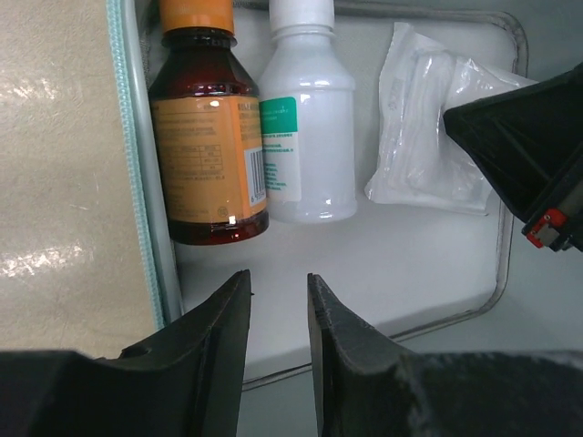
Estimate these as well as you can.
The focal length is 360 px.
Okay, how far behind pixel 188,51 does pixel 431,325 sit?
12.2 centimeters.

Okay, how far behind pixel 27,174 does pixel 278,421 sit?
3.5 centimeters.

Okay, how far behind pixel 55,404 does pixel 135,247 sit?
14.7 centimeters.

Taking depth into account, what's the distance between pixel 431,325 and pixel 135,247?
20.4 centimeters.

How far is pixel 66,251 from me, looking through this camera?
16.8 centimeters.

